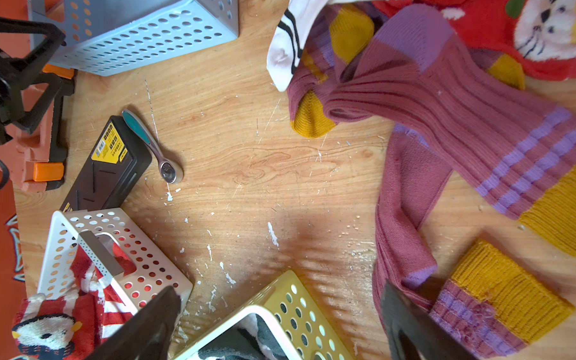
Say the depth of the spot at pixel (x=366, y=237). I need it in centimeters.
22.0
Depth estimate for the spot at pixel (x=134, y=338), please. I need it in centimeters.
6.7
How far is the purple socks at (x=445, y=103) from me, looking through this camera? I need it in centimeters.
15.5
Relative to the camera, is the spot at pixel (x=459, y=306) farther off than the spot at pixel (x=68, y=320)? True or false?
False
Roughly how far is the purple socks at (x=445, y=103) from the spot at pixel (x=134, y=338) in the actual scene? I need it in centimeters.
20.7
